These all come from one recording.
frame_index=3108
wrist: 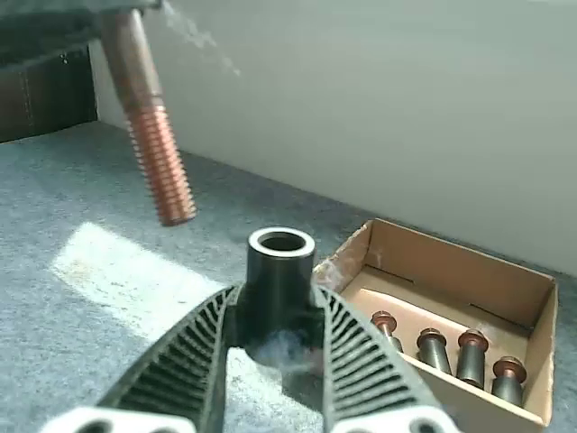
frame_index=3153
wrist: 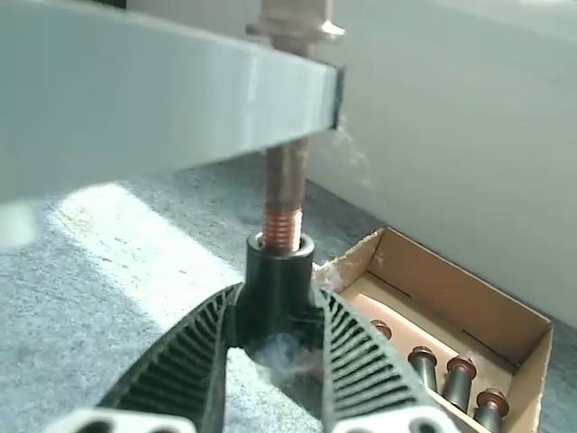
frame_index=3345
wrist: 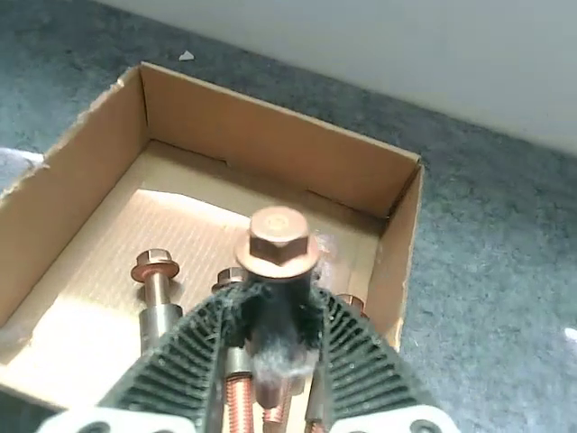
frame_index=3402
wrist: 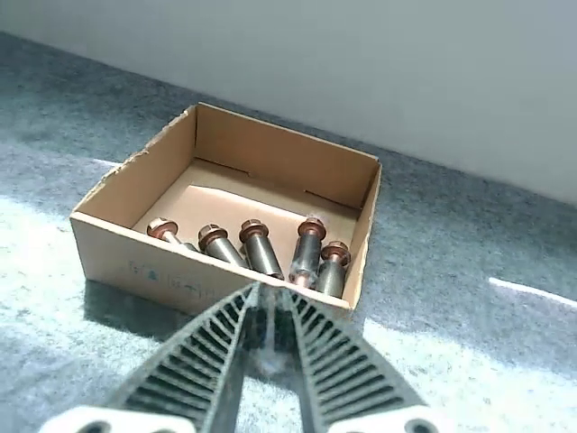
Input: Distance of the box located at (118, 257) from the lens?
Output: The box located at (118, 257) sits about 219mm away.
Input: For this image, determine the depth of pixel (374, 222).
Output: Looks like 336mm.
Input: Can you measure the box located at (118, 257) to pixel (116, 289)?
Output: My estimate is 31mm.
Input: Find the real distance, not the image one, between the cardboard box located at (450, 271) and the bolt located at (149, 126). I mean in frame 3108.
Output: roughly 315mm
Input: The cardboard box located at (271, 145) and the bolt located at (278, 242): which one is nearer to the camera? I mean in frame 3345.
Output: It's the bolt.
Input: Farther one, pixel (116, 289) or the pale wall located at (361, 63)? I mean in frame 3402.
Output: That would be the pale wall located at (361, 63).
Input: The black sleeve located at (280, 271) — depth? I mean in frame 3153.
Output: Around 99mm.
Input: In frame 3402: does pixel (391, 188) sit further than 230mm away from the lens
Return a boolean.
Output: True
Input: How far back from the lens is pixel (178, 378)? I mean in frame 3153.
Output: 84mm, roughly.
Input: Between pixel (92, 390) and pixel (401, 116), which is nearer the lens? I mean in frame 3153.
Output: Pixel (92, 390) is in front.
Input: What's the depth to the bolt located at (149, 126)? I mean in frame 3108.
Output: 99mm or so.
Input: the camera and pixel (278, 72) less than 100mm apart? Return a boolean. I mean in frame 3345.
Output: False
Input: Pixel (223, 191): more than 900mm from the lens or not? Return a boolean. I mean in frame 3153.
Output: False
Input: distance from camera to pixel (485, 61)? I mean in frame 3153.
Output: I'd say 393mm.
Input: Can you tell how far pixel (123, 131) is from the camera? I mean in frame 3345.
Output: 215mm, roughly.
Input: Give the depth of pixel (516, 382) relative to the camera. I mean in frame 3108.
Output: Pixel (516, 382) sits about 266mm away.
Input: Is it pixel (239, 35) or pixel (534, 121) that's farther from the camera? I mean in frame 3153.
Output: Looks like pixel (239, 35).
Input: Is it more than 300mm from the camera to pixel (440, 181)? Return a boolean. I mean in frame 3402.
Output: True
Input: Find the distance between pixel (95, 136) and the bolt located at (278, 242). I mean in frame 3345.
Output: approx 145mm
